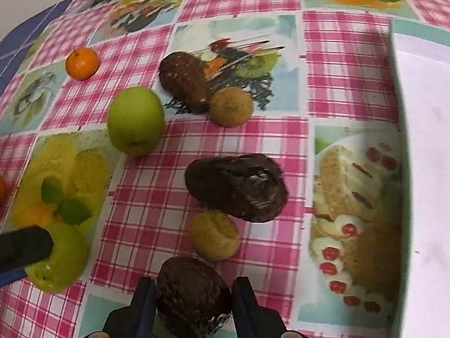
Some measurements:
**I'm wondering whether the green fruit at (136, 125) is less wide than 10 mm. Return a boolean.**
False

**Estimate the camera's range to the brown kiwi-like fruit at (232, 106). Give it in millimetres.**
Approx. 158 mm.

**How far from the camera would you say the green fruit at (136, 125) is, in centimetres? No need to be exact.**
Approx. 17 cm.

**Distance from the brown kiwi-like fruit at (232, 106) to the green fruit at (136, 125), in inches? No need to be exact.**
Approx. 2 in.

